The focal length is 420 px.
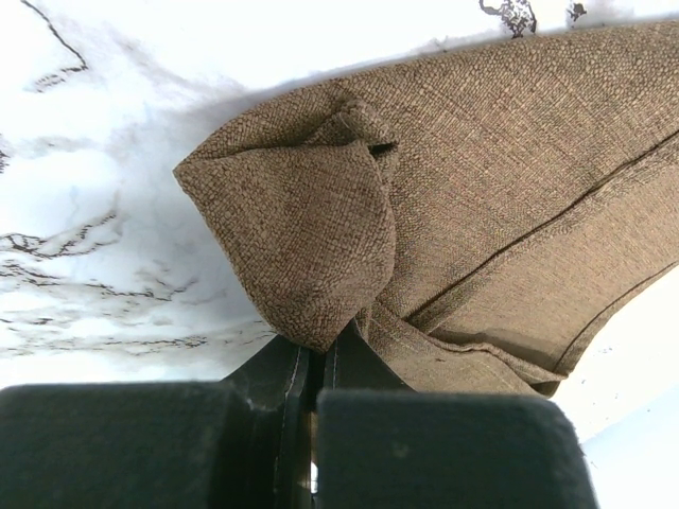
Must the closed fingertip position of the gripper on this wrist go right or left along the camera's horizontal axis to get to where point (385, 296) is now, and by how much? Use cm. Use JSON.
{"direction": "right", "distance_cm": 2.2}

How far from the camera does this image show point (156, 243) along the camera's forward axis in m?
0.111

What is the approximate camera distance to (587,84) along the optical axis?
11.9 centimetres

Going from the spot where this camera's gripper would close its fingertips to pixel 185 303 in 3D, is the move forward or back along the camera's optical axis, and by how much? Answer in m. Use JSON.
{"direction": "back", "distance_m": 0.018}

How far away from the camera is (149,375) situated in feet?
0.492

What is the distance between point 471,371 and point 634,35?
0.517 ft

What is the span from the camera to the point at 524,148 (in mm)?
128

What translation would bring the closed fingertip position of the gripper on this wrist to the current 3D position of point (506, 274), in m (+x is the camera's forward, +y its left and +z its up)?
(0.021, -0.074, 0.013)

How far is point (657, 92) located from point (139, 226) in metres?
0.157

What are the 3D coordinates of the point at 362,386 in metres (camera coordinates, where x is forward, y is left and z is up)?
(0.077, -0.004, -0.024)

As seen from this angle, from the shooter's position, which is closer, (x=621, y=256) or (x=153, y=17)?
(x=153, y=17)

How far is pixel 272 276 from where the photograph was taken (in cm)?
10.0

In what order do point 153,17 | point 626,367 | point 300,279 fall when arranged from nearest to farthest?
point 153,17 < point 300,279 < point 626,367

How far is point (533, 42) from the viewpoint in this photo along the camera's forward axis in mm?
105

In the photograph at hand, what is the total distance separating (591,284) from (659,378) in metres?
0.380

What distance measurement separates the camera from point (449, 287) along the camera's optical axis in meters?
0.162

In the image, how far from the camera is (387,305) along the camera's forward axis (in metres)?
0.154

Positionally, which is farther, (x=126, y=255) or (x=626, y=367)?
(x=626, y=367)

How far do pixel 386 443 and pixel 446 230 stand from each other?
115 mm

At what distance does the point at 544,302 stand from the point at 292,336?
0.507 feet

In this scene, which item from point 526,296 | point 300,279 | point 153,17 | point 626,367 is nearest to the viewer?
point 153,17

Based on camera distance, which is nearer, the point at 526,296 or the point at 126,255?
the point at 126,255

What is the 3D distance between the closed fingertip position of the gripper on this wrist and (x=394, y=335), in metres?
0.033

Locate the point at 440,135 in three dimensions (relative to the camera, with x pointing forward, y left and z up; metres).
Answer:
(0.113, -0.027, 0.034)

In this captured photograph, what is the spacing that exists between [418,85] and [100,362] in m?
0.130

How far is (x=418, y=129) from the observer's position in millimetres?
110

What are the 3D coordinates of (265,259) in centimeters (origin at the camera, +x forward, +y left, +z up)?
(10.0, 1.8, 0.0)
